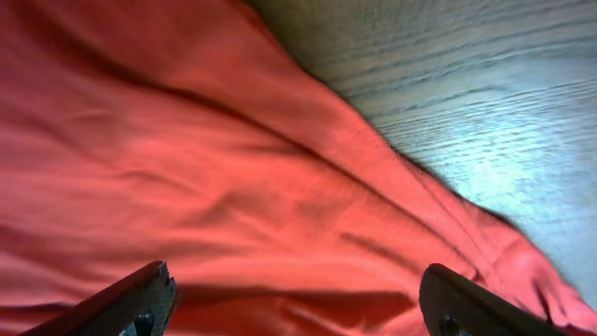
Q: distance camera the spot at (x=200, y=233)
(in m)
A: approx. 0.170 m
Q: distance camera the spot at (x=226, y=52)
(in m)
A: approx. 0.119 m
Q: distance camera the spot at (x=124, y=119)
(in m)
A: approx. 0.137 m
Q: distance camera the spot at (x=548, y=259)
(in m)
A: approx. 0.160 m
